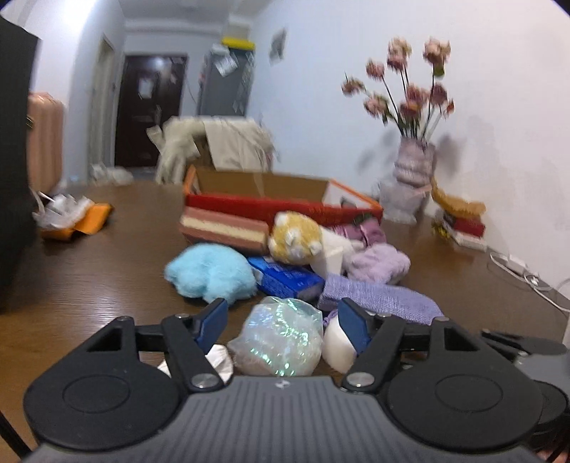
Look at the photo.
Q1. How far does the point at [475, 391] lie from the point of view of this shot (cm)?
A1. 4.4 cm

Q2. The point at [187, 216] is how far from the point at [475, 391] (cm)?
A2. 30.2 cm

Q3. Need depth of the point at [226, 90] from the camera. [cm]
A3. 267.2 cm

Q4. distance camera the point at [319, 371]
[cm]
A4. 19.2 cm

